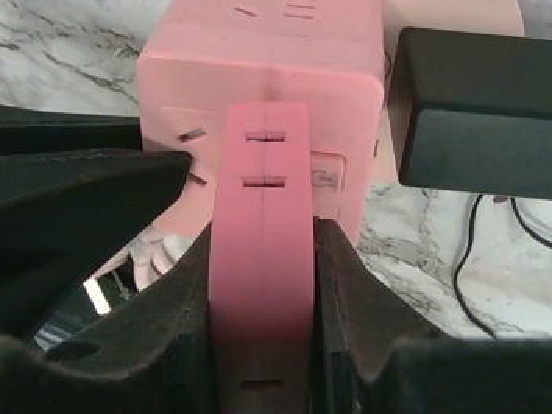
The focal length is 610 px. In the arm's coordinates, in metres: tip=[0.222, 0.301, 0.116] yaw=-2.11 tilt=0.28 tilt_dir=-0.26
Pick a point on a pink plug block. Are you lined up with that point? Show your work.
Pink plug block: at (261, 271)
Going straight down, the gripper lands at: (281, 230)
Offset right in the picture ~ 0.002 m
Offset up in the picture ~ 0.026 m (as if seen from straight overhead; perspective puts the point's pixel below the landing spot)
Picture right, in the arm's axes = (cos(yaw), sin(yaw)) = (cos(-2.11), sin(-2.11)) = (-0.513, -0.858)
Picture up, in the arm's axes = (-sin(yaw), cos(yaw)) = (0.858, -0.513)
Move = offset right * picture right + offset up * picture up = 0.002 * (-0.513, -0.858) + 0.026 * (0.858, -0.513) = (0.021, -0.015) m
New position = tip + move = (0.222, 0.301) + (0.021, -0.015) = (0.243, 0.286) m
Length of the move = sqrt(0.021**2 + (-0.015)**2) = 0.026 m
Lined up (within 0.02 m)? 0.026 >= 0.02, so no
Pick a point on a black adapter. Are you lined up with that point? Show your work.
Black adapter: at (496, 114)
Going straight down, the gripper lands at: (281, 230)
Offset right in the picture ~ 0.055 m
Offset up in the picture ~ 0.015 m
Picture right, in the arm's axes = (cos(yaw), sin(yaw)) = (cos(-2.11), sin(-2.11)) = (-0.513, -0.858)
Picture up, in the arm's axes = (-sin(yaw), cos(yaw)) = (0.858, -0.513)
Move = offset right * picture right + offset up * picture up = 0.055 * (-0.513, -0.858) + 0.015 * (0.858, -0.513) = (-0.015, -0.055) m
New position = tip + move = (0.222, 0.301) + (-0.015, -0.055) = (0.207, 0.246) m
Length of the move = sqrt((-0.015)**2 + (-0.055)**2) = 0.057 m
Lined up (within 0.02 m)? 0.057 >= 0.02, so no
